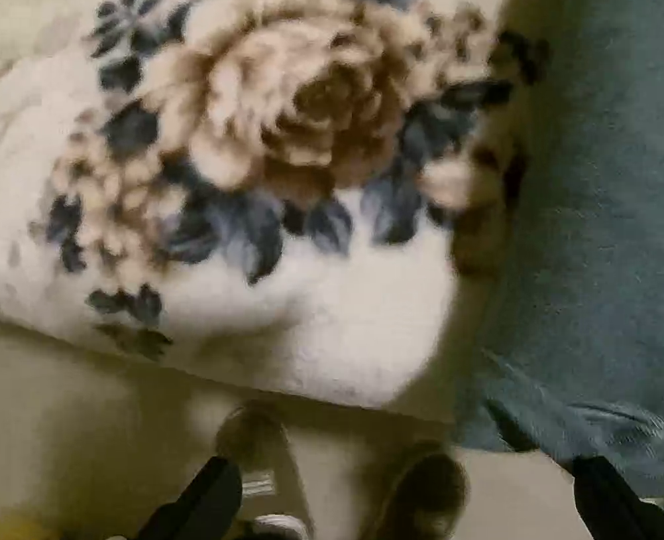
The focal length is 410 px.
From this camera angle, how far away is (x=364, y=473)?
0.53m

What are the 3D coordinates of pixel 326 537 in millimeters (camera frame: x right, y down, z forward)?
(-24, 395, 521)

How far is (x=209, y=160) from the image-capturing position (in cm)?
14.2

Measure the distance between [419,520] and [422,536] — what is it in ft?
0.09

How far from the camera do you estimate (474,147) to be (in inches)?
5.53

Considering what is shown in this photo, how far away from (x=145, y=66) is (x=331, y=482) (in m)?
0.55

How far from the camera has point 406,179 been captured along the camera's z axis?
0.14m

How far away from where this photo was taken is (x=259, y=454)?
456 millimetres

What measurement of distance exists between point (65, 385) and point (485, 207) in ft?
1.97

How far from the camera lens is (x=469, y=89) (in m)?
0.14

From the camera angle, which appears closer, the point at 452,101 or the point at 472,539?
the point at 452,101

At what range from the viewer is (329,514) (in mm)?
522

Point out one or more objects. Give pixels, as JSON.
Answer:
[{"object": "pale floor", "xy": [38, 420]}]

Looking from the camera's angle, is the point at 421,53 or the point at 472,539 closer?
the point at 421,53

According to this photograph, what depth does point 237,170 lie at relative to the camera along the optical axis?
14.3 cm

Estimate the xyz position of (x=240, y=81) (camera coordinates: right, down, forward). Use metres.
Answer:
(-0.035, -0.069, 0.136)

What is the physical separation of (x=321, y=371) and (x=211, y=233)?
0.229 ft
